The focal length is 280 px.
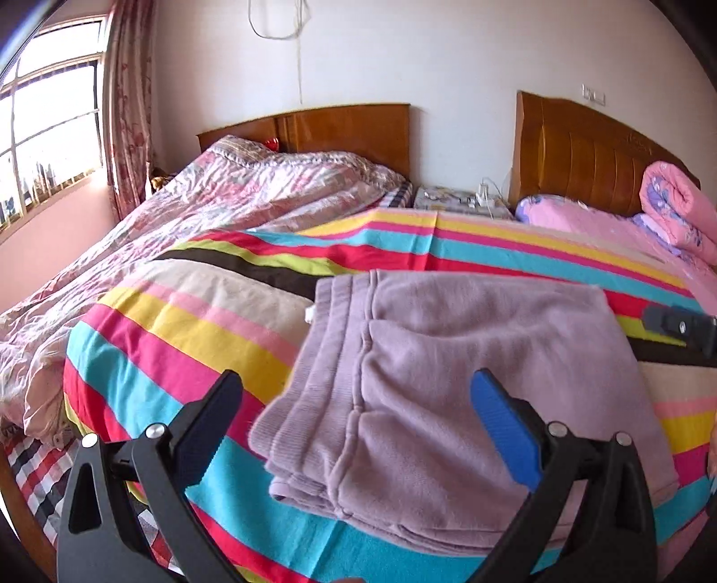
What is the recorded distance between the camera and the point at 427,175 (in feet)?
5.039

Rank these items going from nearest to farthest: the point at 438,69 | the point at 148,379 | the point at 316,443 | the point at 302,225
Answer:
the point at 316,443
the point at 148,379
the point at 302,225
the point at 438,69

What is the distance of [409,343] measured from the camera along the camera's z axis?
0.192 meters

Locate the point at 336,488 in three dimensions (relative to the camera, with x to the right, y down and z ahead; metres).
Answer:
(-0.011, 0.097, 0.114)

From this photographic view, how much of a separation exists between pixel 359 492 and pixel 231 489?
0.109 m

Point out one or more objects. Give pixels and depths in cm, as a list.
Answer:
- folded lilac pants [448, 381]: 17.0 cm
- striped bedspread [179, 323]: 27.0 cm

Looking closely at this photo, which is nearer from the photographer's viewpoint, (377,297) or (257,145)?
(377,297)

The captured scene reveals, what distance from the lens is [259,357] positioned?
0.244m

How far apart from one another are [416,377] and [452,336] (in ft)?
0.165

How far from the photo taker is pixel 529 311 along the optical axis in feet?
0.733

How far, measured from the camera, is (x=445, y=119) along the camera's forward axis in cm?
130.4

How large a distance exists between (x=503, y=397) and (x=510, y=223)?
0.534 meters

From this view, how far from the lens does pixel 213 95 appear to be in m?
1.441

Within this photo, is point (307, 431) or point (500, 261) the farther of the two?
point (500, 261)

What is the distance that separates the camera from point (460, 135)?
1.337m

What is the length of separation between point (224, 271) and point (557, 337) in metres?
0.395

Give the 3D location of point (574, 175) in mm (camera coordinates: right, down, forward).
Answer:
(1216, -673, 1089)

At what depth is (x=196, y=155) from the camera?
5.770ft
